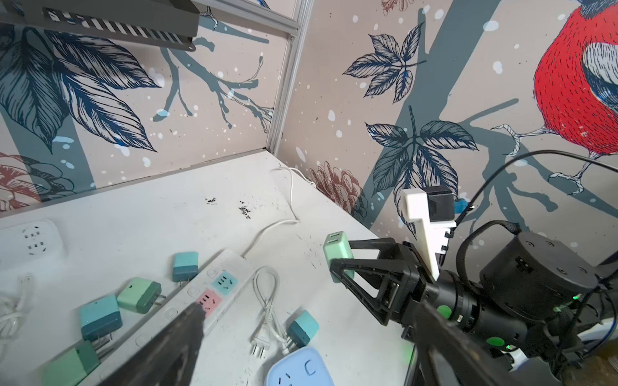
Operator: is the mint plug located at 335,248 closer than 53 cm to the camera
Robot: yes
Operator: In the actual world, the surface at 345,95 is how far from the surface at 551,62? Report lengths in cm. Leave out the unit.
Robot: 43.7
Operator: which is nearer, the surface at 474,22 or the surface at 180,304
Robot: surface at 180,304
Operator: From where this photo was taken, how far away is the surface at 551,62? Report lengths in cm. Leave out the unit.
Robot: 40.3
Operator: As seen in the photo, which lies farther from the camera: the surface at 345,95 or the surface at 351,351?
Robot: surface at 345,95
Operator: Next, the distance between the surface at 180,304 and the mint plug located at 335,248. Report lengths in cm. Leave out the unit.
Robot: 28.2
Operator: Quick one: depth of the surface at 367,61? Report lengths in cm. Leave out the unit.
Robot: 60.3
